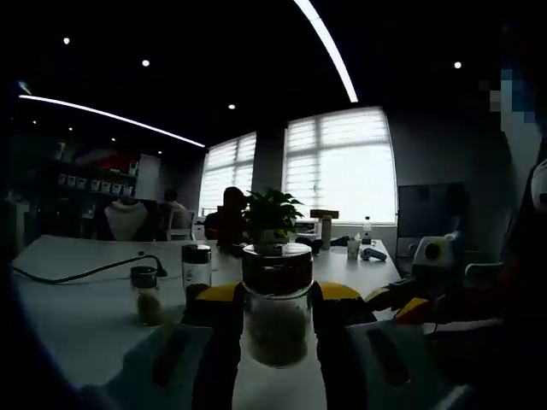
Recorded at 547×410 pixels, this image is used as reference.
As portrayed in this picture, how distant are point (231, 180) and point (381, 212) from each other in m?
2.819

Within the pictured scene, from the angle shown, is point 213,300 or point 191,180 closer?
point 213,300

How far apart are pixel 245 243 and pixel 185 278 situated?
29.97 inches

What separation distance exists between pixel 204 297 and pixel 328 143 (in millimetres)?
2764

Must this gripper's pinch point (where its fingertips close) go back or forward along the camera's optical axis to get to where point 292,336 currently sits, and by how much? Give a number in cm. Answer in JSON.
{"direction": "back", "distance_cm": 3.9}

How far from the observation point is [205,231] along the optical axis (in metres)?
1.443

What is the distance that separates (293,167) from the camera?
2836 mm

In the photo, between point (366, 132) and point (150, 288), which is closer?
point (150, 288)

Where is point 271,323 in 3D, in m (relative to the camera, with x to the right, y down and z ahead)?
(-0.005, 0.068, 0.087)

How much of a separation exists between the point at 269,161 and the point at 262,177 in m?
0.304

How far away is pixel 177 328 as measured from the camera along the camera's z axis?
5.4 cm

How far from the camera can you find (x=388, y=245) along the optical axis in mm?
1882

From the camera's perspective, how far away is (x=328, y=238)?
3.683 ft

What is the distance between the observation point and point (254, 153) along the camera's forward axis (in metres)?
3.259

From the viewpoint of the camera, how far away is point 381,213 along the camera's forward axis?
2.039 m

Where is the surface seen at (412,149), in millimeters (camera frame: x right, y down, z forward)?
(1729, -709, 1801)

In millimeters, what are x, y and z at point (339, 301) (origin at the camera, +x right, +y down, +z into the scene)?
(31, 50, 79)

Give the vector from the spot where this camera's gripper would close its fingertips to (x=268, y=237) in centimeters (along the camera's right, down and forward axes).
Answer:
(-5.5, 12.7, 81.3)

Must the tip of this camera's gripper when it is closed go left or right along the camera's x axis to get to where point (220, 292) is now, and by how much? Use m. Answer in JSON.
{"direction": "left", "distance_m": 0.033}

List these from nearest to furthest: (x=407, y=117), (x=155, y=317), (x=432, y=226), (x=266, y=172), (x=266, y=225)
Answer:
(x=155, y=317)
(x=266, y=225)
(x=432, y=226)
(x=407, y=117)
(x=266, y=172)

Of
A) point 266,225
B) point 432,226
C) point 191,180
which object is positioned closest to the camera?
point 266,225

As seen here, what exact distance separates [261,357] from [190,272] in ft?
0.720

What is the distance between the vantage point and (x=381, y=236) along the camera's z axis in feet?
6.398

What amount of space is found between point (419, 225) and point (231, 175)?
11.046 feet

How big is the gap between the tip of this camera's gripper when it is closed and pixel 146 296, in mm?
211

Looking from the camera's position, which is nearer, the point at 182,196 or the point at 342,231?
the point at 342,231

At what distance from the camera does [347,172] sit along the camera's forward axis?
2.360 metres
